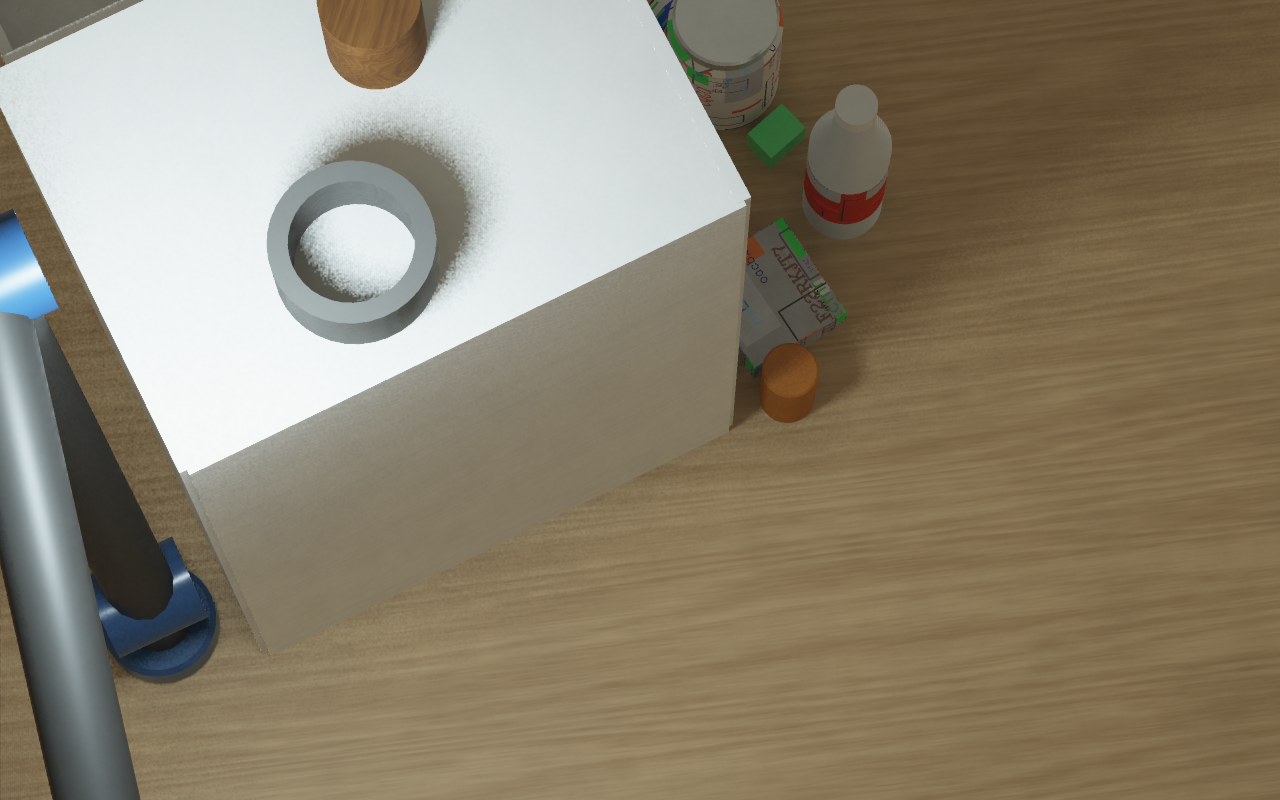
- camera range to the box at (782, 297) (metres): 3.16
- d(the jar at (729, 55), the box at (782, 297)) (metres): 0.19
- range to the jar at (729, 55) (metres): 3.09
